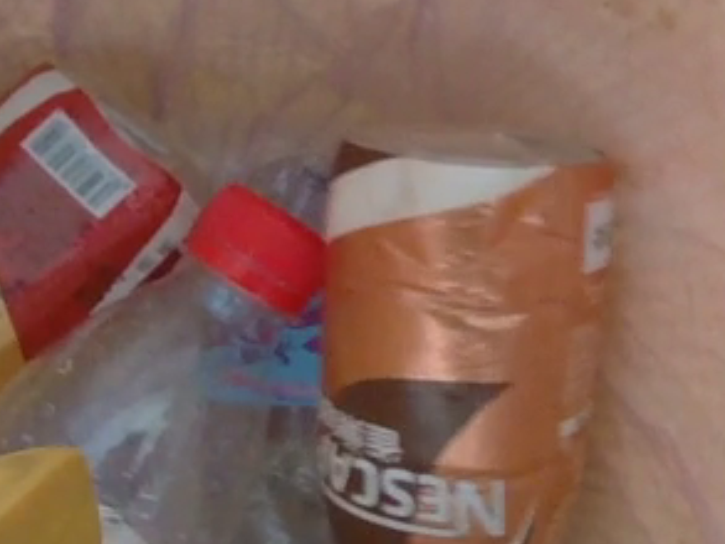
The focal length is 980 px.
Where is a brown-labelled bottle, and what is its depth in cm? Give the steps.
Location: (454, 471)
Endpoints: (319, 445), (581, 456)
Apparent size = √((581 − 319)² + (456 − 445)²) = 262 px
Real size ≈ 5.4 cm
Distance from the camera = focal length × real size / apparent size = 980 × 5.4 / 262 = 20.2 cm
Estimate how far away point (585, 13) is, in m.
0.18
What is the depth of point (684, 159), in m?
0.18
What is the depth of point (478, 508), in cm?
18.7
